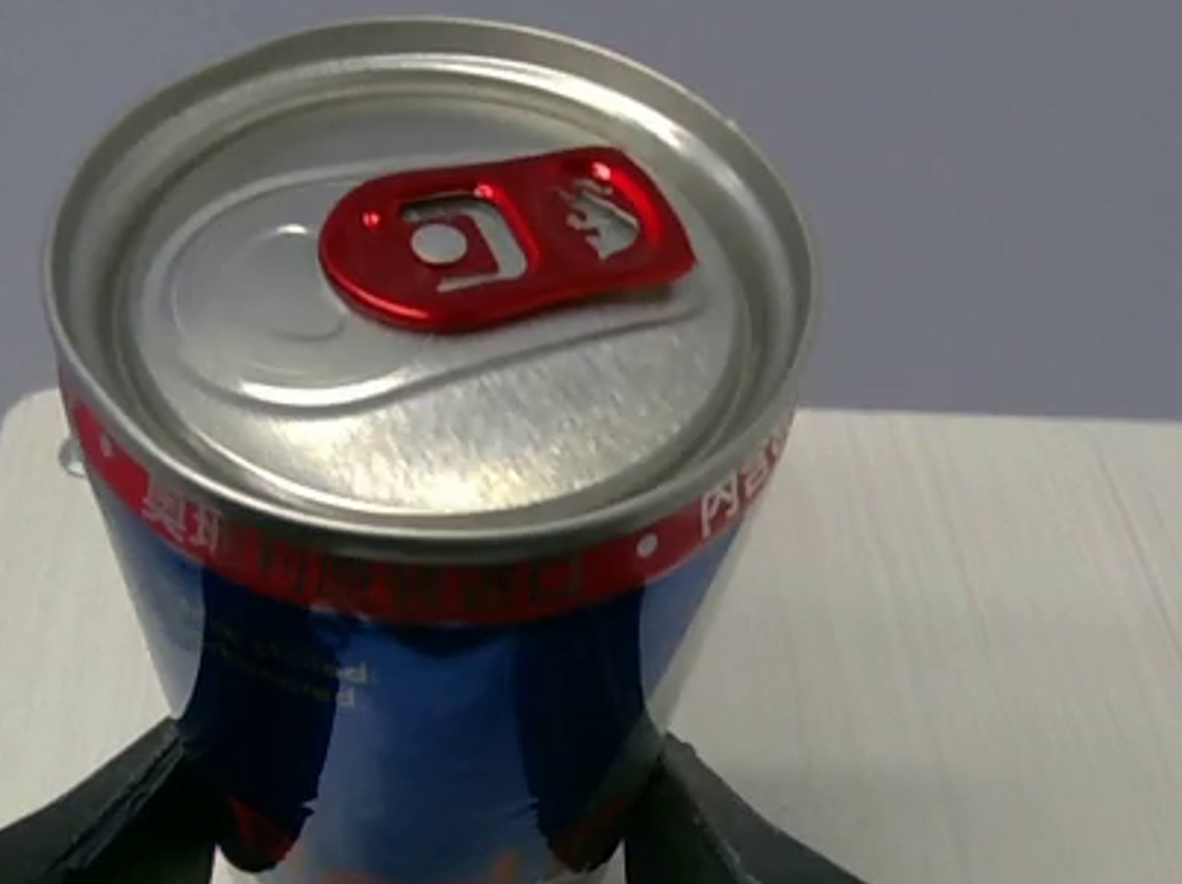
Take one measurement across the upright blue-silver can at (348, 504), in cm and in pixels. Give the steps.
Actual size ≈ 7.6 cm
Edges: (222, 811), (542, 34)
Apparent size = √((542 - 222)² + (811 - 34)²) = 840 px
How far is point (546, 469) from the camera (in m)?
0.075
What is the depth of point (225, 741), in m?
0.100
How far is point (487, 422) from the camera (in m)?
0.077
